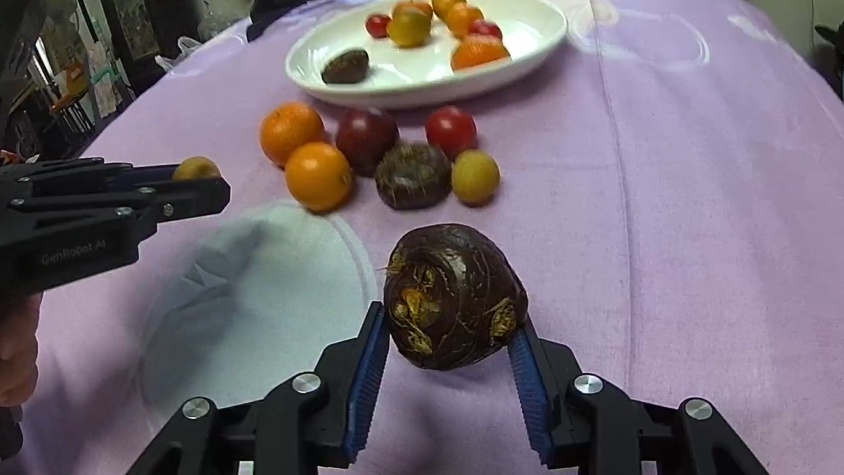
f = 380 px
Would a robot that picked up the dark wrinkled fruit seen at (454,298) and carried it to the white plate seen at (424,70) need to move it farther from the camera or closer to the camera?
farther
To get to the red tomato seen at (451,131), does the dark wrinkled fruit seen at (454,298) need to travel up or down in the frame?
up
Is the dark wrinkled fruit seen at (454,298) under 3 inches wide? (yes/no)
Yes
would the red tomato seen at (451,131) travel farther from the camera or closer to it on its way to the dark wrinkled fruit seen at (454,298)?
closer
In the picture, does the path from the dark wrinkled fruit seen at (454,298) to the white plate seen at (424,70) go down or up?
up
